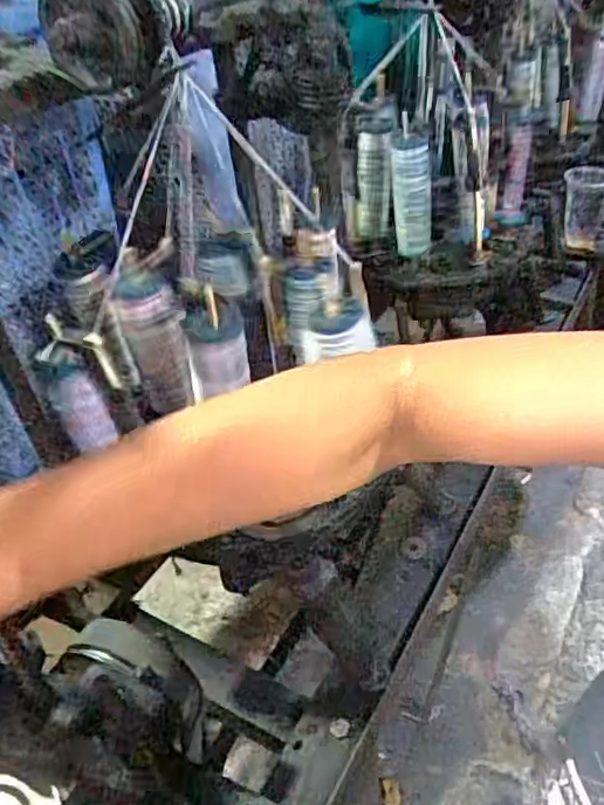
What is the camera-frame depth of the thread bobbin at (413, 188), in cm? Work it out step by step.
Edge pixels: (408, 132), (412, 259)
Real size across the view ~ 15.8 cm
Apparent size = sqrt((412 - 408)**2 + (259 - 132)**2) = 127 px
Focal length ~ 670 px
Distance from the camera = focal length * real size / apparent size = 670 * 15.8 / 127 = 83.4 cm
